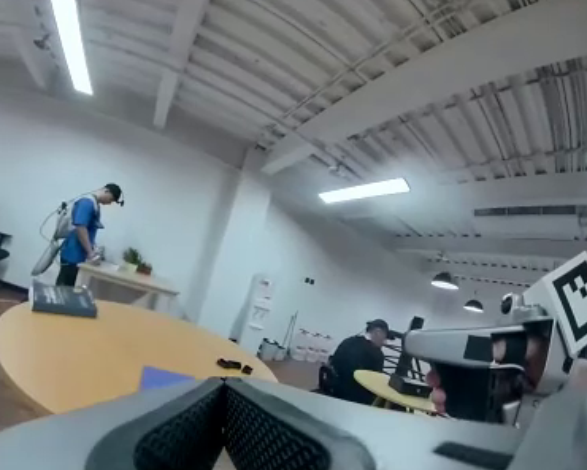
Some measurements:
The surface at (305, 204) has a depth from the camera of 4.31 m.
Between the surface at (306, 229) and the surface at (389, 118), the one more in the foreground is the surface at (389, 118).
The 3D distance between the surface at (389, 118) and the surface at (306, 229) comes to 2.57 m.
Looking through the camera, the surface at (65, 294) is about 0.64 m away.
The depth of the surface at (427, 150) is 2.74 m.
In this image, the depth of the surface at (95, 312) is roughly 0.68 m.
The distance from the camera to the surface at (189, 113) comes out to 2.96 m.
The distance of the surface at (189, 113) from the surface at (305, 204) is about 2.38 m.
